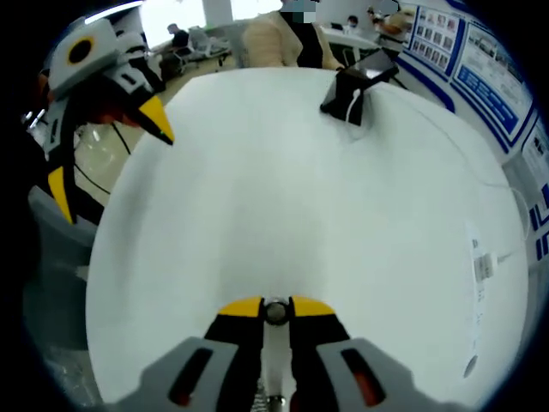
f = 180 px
Query: need distance the metal pin at x=274, y=312 to the point at x=243, y=205
Measure in cm. Leave out the unit.
Result: 11.7
Query: Tell me which of the metal pin at x=274, y=312 and the point at x=243, y=205 sits nearer to the lens.
Result: metal pin at x=274, y=312
Query: Distance of the point at x=188, y=198 from the lens in cm? Leave out the unit.
Result: 18.9
Query: How far away from the viewer does the point at x=307, y=184 sit in cm? Leave out the unit.
Result: 19.2
Query: whats closer to the camera the point at x=263, y=185 or the point at x=190, y=333
Result: point at x=190, y=333
Query: What's the depth of the point at x=252, y=305 in this frame in cm? Leave out the unit.
Result: 9.0
